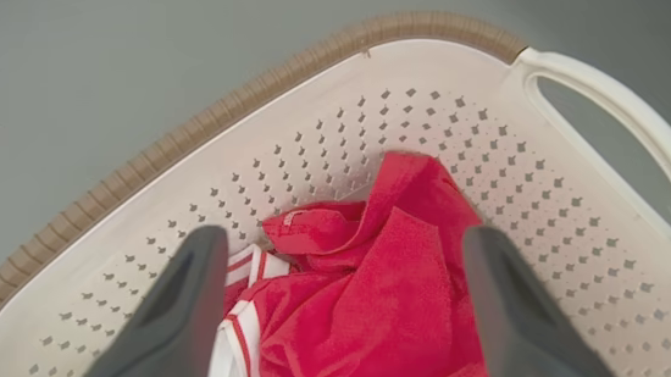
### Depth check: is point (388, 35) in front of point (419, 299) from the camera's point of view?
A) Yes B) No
A) Yes

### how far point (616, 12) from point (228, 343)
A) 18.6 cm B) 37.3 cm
B) 37.3 cm

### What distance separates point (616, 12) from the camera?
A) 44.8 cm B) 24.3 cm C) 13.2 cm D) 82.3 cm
A) 44.8 cm

